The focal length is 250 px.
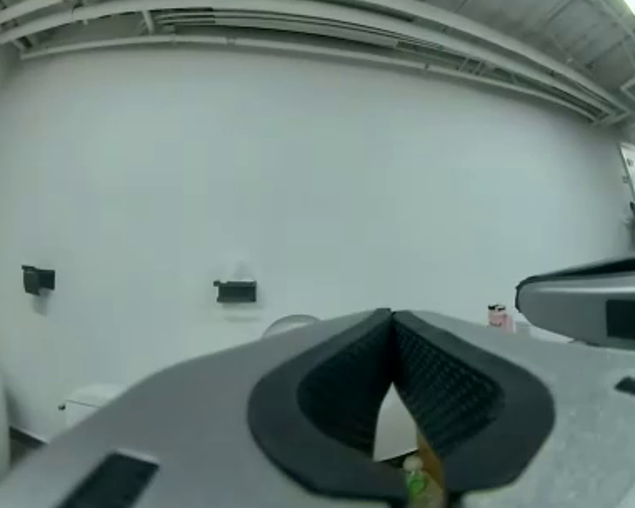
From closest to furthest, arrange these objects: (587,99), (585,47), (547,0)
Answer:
(547,0)
(585,47)
(587,99)

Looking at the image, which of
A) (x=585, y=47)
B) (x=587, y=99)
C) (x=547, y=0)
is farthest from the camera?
(x=587, y=99)

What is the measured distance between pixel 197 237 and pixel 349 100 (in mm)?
1177

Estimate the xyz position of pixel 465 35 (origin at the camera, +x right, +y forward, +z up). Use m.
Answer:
(0.973, 1.123, 1.527)

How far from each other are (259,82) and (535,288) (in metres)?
1.715

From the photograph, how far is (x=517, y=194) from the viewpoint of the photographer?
145.0 cm

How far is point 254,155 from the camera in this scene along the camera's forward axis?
131.4cm

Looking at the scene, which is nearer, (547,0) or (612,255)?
(547,0)

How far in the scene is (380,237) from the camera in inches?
52.43

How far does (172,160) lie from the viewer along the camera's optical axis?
1.279m

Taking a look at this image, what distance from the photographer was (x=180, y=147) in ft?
4.217

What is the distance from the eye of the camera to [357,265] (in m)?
1.307

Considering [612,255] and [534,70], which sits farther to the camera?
[612,255]

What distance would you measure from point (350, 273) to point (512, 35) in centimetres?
251.1

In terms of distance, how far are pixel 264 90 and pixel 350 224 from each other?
96.8 cm

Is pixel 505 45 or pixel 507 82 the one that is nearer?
pixel 505 45

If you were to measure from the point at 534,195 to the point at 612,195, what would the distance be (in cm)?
168.3

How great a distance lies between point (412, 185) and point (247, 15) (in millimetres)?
1541

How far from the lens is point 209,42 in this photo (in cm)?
128.6

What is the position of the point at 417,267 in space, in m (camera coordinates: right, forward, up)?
(0.541, 1.331, -0.089)

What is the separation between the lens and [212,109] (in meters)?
1.316

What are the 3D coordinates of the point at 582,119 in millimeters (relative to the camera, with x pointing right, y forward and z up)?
(3249, 1693, 1546)

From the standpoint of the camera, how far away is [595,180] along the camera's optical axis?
1.588 meters
